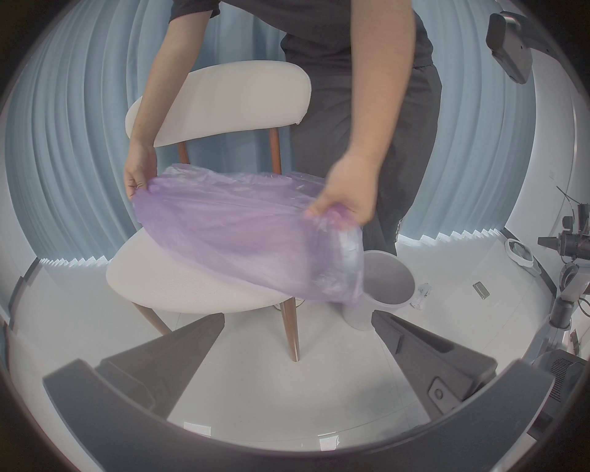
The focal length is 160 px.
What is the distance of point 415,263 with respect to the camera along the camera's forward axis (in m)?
0.809

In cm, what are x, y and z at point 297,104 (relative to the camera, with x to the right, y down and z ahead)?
(0.7, -30.5, 30.0)

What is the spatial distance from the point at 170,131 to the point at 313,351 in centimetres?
83.9

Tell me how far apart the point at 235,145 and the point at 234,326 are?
703mm

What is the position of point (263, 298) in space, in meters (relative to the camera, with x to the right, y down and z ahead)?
(-0.039, 0.079, 0.197)

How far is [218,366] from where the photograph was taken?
440 millimetres

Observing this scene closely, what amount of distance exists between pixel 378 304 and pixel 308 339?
0.307m

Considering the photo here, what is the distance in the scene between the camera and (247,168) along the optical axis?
0.559 m

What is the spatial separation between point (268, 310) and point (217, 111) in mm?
718

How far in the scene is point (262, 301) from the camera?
19.7 centimetres

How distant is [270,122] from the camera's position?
342 millimetres

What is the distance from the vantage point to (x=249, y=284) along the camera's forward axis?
209mm

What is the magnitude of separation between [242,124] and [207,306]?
41.6cm

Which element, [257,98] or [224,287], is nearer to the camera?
[224,287]

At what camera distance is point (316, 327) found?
57.4 cm

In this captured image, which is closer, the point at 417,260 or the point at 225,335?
the point at 225,335

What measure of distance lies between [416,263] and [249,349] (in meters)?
0.988

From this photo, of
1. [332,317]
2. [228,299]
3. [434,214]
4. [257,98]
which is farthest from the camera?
[434,214]

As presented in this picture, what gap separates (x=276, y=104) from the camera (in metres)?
0.305

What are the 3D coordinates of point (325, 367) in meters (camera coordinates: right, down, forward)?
(0.108, 0.444, 0.447)

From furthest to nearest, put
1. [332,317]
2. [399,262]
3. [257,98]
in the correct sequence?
[332,317] → [399,262] → [257,98]

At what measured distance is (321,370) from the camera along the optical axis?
0.441 meters

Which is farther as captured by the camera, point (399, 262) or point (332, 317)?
point (332, 317)
